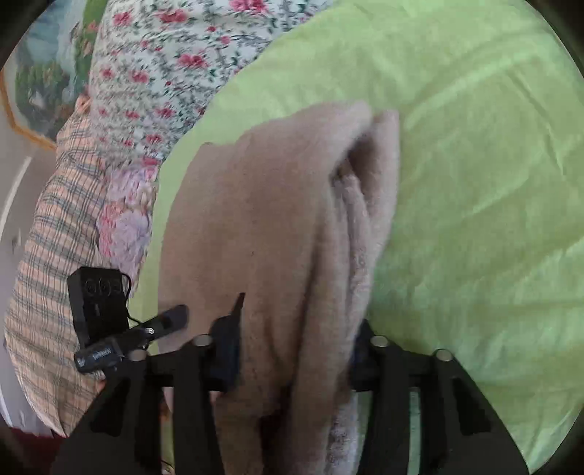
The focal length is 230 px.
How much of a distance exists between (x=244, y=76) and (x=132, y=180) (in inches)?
20.97

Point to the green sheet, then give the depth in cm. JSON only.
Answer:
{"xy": [474, 182], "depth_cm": 7.6}

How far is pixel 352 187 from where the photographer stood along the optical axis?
9.6 cm

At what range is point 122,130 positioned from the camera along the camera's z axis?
0.429m

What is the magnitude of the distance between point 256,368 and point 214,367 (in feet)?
0.057

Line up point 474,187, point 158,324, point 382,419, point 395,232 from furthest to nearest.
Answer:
1. point 158,324
2. point 395,232
3. point 474,187
4. point 382,419

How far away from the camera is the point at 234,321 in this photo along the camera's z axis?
0.091 meters

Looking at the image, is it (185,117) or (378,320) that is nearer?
(378,320)

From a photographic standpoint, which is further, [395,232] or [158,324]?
[158,324]

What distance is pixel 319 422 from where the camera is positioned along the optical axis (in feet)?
0.225

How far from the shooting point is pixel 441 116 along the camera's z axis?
0.305ft

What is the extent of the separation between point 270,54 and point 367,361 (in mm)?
340

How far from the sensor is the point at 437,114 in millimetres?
95

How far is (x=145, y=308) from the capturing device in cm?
42.8

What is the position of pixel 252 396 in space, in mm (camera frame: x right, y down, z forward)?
(-15, 61, 74)

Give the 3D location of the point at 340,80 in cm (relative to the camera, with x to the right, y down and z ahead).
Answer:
(4.5, -14.2, 15.8)

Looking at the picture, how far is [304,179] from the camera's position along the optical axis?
0.302 feet

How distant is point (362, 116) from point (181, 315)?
0.586ft

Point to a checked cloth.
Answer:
(54,238)
